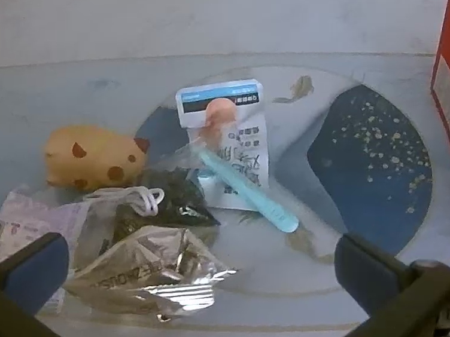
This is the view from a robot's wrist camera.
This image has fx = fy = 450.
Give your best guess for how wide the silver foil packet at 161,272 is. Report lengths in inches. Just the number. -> 2.2
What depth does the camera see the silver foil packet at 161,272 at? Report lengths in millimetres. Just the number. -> 234
